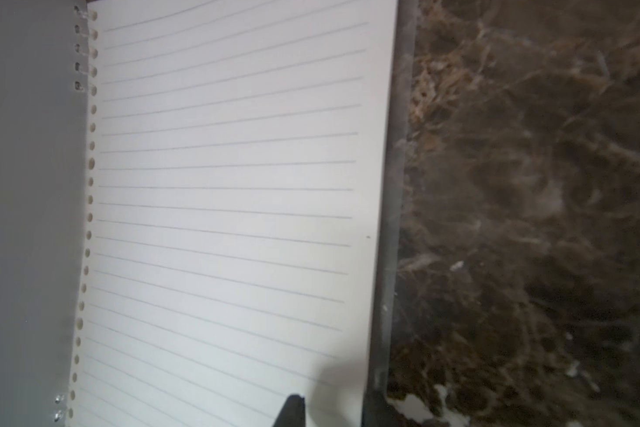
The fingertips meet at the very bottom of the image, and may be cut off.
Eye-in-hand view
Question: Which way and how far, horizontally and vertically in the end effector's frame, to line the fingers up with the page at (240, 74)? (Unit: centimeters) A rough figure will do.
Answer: The gripper should go 4 centimeters to the left and 9 centimeters up.

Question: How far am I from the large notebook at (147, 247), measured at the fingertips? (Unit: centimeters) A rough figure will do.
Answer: It's 11 centimeters.

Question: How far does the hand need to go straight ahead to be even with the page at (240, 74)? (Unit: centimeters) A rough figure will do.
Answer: Close to 7 centimeters.

